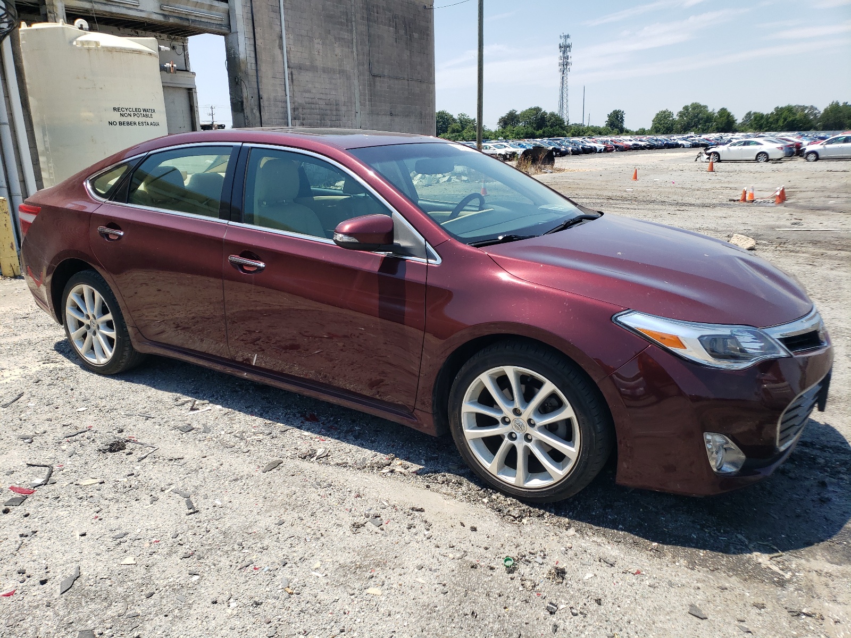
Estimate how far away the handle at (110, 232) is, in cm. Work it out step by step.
Opposite edges: (97, 229), (123, 235)
Physical size: about 14.9 cm
Apparent size = sqrt((123 - 97)^2 + (235 - 229)^2) = 27 px
Focal length: about 640 px
Depth = focal length * physical size / apparent size = 640 * 14.9 / 27 = 353.2 cm
